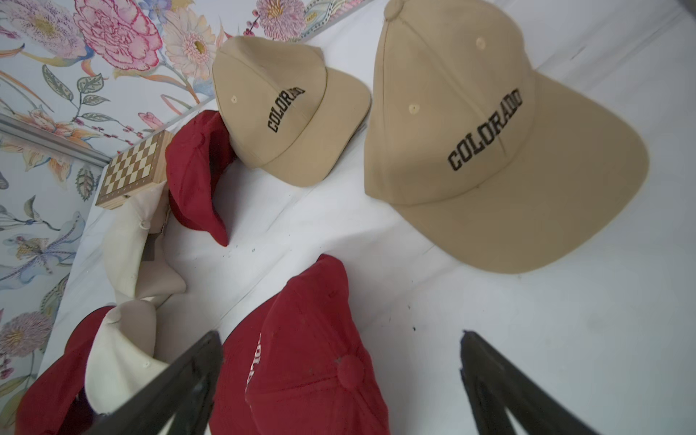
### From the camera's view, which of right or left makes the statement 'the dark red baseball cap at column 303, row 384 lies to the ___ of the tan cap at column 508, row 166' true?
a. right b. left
b

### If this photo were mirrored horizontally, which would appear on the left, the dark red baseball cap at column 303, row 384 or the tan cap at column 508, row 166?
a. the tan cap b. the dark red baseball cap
a

